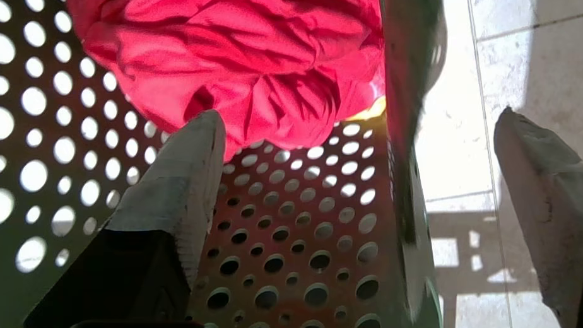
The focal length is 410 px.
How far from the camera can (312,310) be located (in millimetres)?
244

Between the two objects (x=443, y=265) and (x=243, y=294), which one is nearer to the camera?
(x=243, y=294)

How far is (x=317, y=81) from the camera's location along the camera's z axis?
29.8 cm

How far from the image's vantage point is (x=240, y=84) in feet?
0.912

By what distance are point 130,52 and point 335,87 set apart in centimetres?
14.3

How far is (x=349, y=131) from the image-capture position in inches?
14.26

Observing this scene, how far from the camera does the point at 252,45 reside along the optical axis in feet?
0.845

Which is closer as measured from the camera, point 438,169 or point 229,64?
point 229,64

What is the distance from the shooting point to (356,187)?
1.010 feet

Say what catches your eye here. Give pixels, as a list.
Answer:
- wall (407, 102)

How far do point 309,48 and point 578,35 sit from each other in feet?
1.009

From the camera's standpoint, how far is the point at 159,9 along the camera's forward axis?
0.832ft

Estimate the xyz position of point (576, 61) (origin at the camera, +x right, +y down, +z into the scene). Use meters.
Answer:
(0.297, -0.107, 0.391)

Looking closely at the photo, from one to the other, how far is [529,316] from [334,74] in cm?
49.8

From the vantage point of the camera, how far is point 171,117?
283 mm

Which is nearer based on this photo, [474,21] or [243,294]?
[243,294]

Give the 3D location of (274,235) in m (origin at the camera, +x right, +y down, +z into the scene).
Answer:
(-0.012, 0.051, 0.294)

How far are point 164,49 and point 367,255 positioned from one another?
181 millimetres
